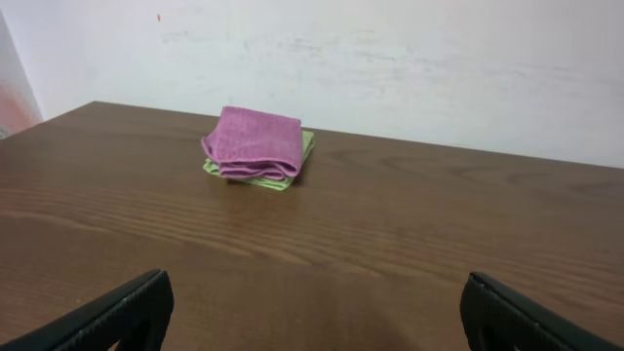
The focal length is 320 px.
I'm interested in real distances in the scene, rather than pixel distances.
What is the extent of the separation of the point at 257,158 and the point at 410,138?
0.357 m

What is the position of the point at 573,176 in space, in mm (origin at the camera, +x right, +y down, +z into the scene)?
(443, 1, 537)

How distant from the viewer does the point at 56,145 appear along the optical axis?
0.496 metres

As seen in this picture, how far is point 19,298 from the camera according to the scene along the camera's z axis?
267mm

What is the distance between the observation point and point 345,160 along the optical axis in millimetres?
526

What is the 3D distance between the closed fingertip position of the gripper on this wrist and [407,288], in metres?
0.243

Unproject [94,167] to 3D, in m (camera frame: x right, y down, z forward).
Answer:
(-0.318, -0.013, 0.452)

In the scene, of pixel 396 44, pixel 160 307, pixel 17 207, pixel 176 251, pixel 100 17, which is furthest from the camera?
pixel 100 17

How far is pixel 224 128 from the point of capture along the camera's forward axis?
45.5cm

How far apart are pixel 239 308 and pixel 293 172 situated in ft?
0.636

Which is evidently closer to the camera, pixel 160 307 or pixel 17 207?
pixel 160 307

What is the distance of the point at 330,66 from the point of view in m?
0.605

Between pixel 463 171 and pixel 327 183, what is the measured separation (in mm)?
238

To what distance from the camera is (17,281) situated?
0.282 metres

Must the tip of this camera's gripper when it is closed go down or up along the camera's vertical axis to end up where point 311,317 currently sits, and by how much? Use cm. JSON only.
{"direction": "down", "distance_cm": 8.8}

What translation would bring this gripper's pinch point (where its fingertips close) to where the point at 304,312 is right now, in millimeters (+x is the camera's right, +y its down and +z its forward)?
(-8, 86, 182)

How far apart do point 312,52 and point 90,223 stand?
0.452 m

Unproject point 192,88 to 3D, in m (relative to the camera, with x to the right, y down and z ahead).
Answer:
(-0.256, -0.184, 0.659)

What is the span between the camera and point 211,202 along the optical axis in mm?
400

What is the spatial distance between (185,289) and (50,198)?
0.240 metres

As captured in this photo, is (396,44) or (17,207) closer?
(17,207)

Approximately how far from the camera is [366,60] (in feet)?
1.933

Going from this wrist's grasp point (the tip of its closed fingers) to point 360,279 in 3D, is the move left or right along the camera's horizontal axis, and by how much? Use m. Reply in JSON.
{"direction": "right", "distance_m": 0.046}

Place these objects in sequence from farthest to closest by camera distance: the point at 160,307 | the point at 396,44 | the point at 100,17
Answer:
the point at 100,17, the point at 396,44, the point at 160,307

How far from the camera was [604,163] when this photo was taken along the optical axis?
600 millimetres

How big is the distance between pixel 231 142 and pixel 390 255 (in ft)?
0.824
